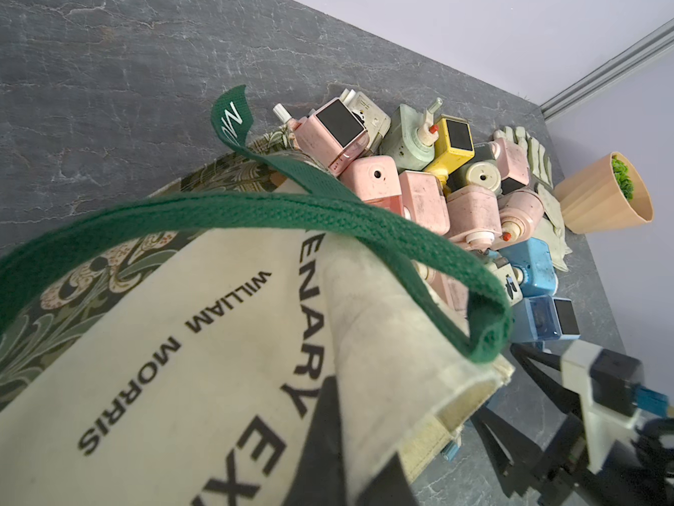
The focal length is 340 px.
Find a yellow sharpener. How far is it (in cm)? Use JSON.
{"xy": [455, 143], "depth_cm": 44.6}
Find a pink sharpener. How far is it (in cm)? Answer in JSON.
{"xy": [425, 206], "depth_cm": 40.0}
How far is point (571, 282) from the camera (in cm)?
64.3
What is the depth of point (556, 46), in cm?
69.9
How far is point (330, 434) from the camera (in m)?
0.07
